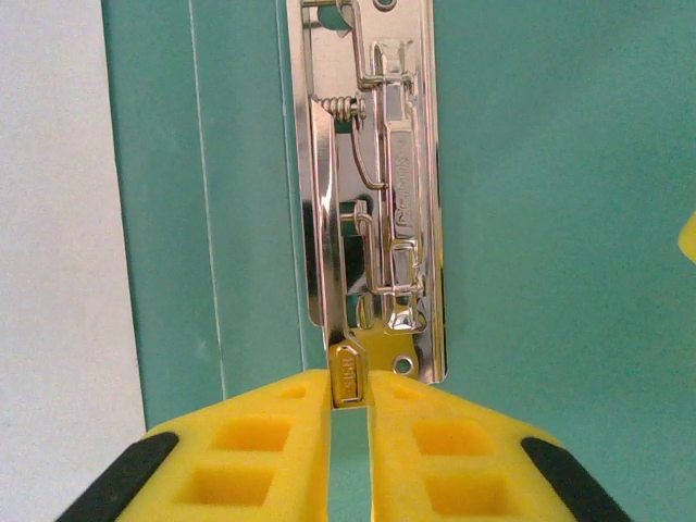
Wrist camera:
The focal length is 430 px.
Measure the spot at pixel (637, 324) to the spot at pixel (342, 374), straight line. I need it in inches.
Close to 3.2 in.
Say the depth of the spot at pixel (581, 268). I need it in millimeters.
Roughly 110 mm.
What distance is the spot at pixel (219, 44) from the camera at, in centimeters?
Approximately 10.0 cm.
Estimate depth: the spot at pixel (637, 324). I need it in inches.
I'd say 4.4 in.
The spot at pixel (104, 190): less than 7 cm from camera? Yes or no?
No.
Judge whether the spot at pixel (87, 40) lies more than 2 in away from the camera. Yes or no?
Yes.
